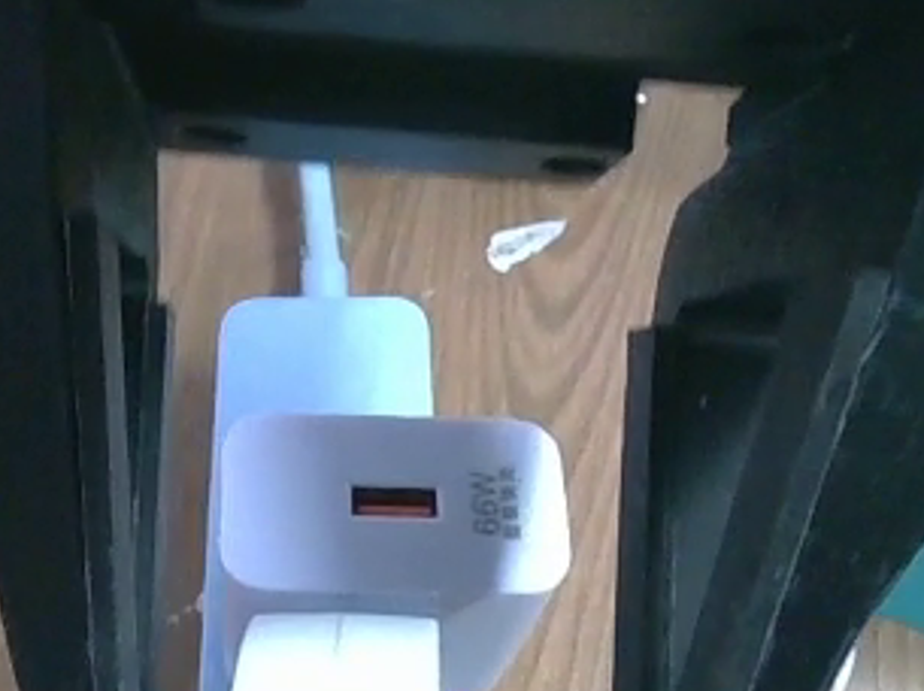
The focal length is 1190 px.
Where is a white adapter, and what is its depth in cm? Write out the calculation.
Pixel: (362, 516)
Opposite edges: (218, 551), (567, 559)
Apparent size = sqrt((567 - 218)^2 + (559 - 551)^2) = 349 px
Actual size ≈ 4.8 cm
Distance from the camera = focal length * actual size / apparent size = 1190 * 4.8 / 349 = 16.4 cm
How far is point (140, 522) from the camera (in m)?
0.118
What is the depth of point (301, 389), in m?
0.236
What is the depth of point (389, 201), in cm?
29.6
